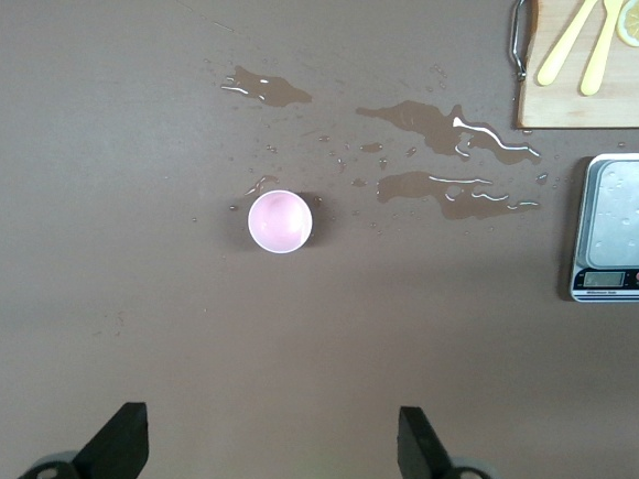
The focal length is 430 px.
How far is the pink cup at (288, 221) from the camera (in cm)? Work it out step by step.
True span ≈ 8.1 cm
Edges: (248, 221), (312, 221)
Span in the image = 312 - 248 = 64 px
Distance from the camera = focal length × true span / span in the image = 430 × 8.1 / 64 = 54.4 cm
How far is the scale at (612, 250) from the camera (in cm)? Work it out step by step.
True span ≈ 20.4 cm
Edges: (610, 154), (610, 301)
Span in the image = 301 - 154 = 147 px
Distance from the camera = focal length × true span / span in the image = 430 × 20.4 / 147 = 59.7 cm
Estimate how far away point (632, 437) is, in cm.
67.8
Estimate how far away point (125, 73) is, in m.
0.555
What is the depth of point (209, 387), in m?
0.663
